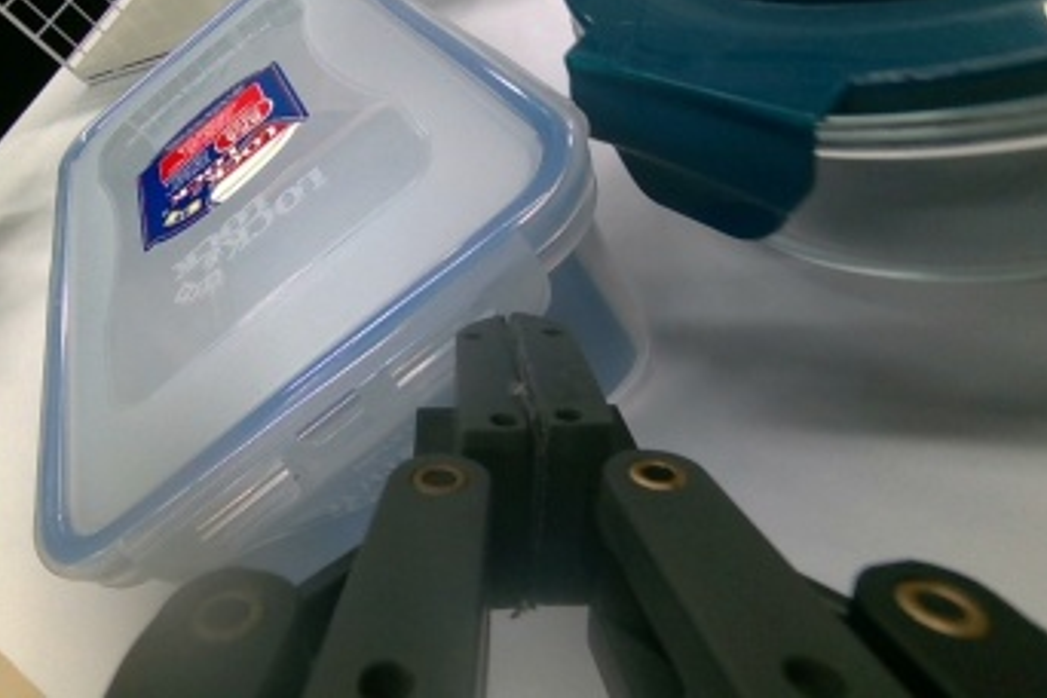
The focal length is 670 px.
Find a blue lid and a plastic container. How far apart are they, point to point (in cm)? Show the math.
Blue lid: at (733, 50), depth ≈ 10.1 cm
Plastic container: at (843, 108), depth ≈ 8.7 cm
Offset across the image ≈ 1.6 cm
Depth offset = 10.1 - 8.7 = 1.4 cm
Distance = √(offset across the image² + depth offset²) = √(1.6² + 1.4²) = 2.1 cm
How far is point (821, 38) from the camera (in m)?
0.09
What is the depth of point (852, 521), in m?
0.12
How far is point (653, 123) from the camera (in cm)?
11.1
